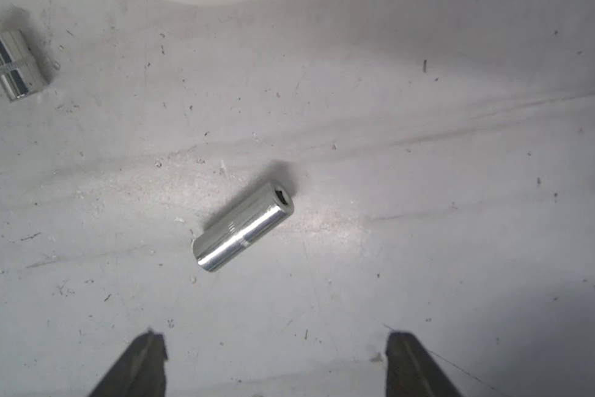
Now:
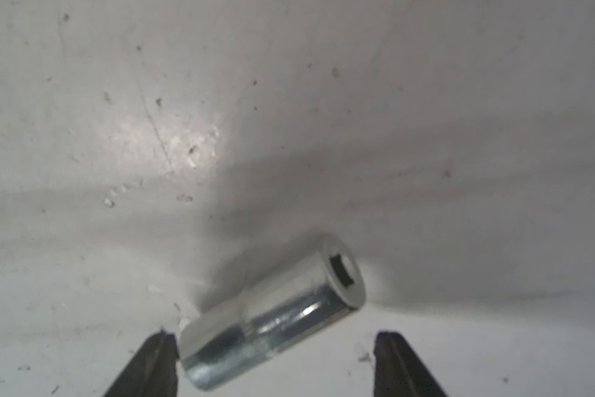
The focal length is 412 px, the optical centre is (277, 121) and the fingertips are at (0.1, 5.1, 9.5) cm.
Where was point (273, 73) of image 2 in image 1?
[248, 94]
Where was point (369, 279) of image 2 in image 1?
[298, 208]
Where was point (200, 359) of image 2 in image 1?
[205, 254]
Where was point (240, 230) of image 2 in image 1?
[229, 180]
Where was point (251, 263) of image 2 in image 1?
[234, 200]
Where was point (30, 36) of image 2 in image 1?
[129, 73]
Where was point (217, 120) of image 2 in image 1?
[220, 118]
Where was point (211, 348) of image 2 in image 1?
[211, 249]
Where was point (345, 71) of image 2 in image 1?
[282, 94]
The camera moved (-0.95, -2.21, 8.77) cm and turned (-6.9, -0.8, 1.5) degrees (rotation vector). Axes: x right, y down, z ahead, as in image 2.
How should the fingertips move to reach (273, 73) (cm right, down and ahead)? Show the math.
Match in image 1: (248, 94)
Lens distortion: small
With the camera's turn undone = (248, 94) rotated by (6.9, 0.8, -1.5) degrees = (252, 44)
Parallax in y = 44 - 73 = -29 px
Pixels from centre = 44 - 121 = -77 px
Depth = (focal length × move down - pixels from centre × move ahead) / parallax = (412 × (-2.21) - (-77) × 8.77) / (-29) = (-910.52 - (-675.29)) / (-29) = -235.23 / (-29) = 8.1 cm
Right of the camera = (x - centre x) × depth / focal length = (273 - 277) × 8.1 / 412 = -0.1 cm
Down from the camera = (y - centre y) × depth / focal length = (73 - 121) × 8.1 / 412 = -0.9 cm
From the fingertips = (right, down, depth) - fingertips = (-0.1, -0.9, 8.1) - (0.1, 5.1, 9.5) = (-0.2, -6.0, -1.4) cm
If I closed now, would that point be between the fingertips? no
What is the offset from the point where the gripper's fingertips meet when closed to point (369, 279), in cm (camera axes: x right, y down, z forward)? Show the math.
Match in image 1: (298, 208)
Lens distortion: small
With the camera's turn undone = (298, 208) rotated by (6.9, 0.8, -1.5) degrees = (305, 157)
Parallax in y = 157 - 279 = -122 px
Pixels from centre = 157 - 121 = 36 px
Depth = (focal length × move down - pixels from centre × move ahead) / parallax = (412 × (-2.21) - 36 × 8.77) / (-122) = (-910.52 - 315.72) / (-122) = -1226.24 / (-122) = 10.1 cm
Right of the camera ≈ 2.3 cm
Down from the camera ≈ 3.6 cm
From the fingertips = (right, down, depth) - fingertips = (2.3, 3.6, 10.1) - (0.1, 5.1, 9.5) = (2.2, -1.5, 0.6) cm
If I closed now, would that point be between the fingertips? maybe
